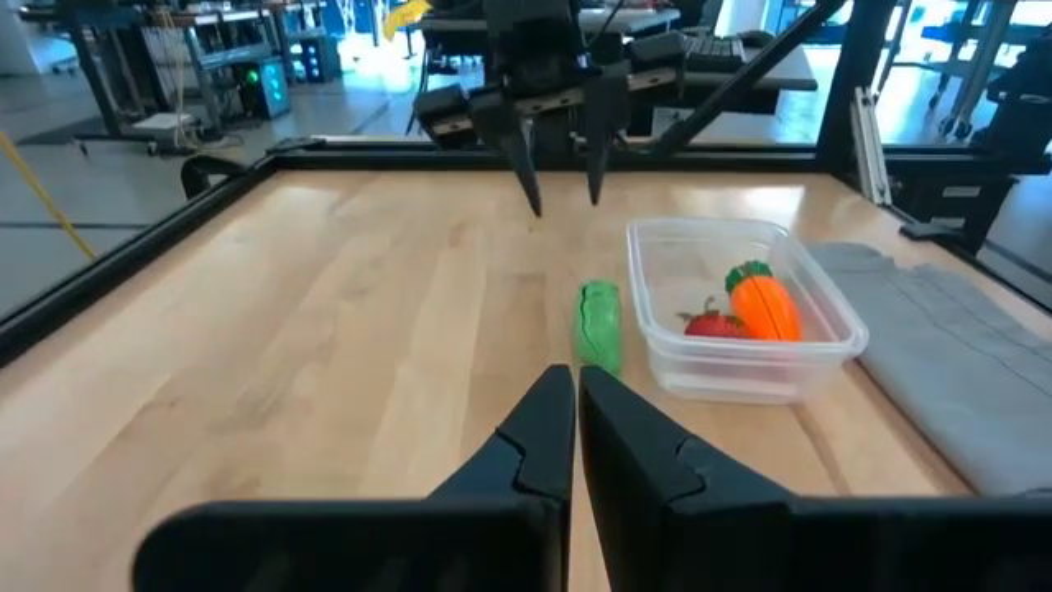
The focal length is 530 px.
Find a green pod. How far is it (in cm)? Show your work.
Location: (597, 323)
Edge pixels: (576, 327), (620, 327)
Span in the image = 620 - 576 = 44 px
True span ≈ 2.9 cm
Depth = focal length × true span / span in the image = 530 × 2.9 / 44 = 34.9 cm
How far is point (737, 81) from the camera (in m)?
0.633
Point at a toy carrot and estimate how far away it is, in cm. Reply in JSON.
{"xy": [761, 301], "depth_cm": 34.3}
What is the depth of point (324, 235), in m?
0.518
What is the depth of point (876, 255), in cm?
42.8
